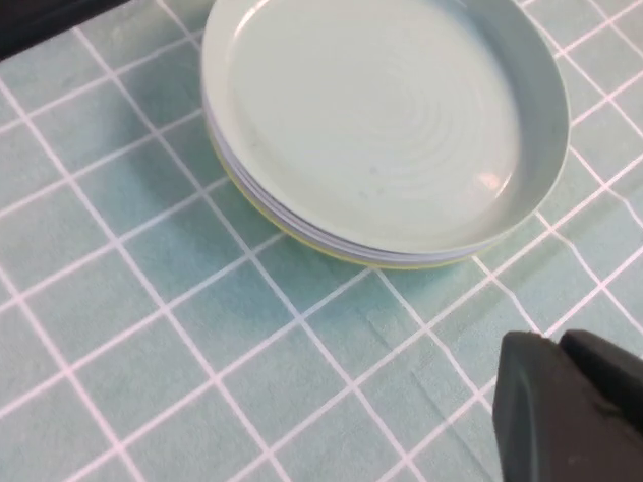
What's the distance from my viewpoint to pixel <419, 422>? That's 32.6 cm.
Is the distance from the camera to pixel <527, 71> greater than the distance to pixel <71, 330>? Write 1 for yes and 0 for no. 1
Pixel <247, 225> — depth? I'd say 35.2 cm.
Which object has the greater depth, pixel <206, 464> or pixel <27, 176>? The farther one is pixel <27, 176>.
